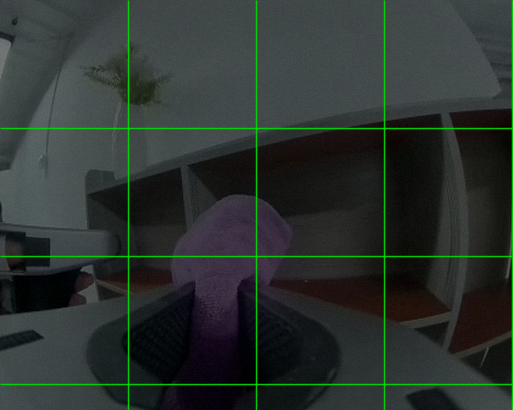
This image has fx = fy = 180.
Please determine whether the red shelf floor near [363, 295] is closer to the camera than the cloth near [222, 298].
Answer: no
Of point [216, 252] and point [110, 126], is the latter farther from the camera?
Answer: yes
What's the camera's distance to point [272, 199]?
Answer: Roughly 33.8 centimeters from the viewpoint.
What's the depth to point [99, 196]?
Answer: I'd say 33.8 centimeters.
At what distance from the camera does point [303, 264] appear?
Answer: That's 32.5 centimeters.
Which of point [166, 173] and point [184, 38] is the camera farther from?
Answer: Point [184, 38] is more distant.
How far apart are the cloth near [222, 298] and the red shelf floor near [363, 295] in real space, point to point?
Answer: My estimate is 22.8 centimeters.
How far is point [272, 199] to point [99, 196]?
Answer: It comes to 39.7 centimeters.
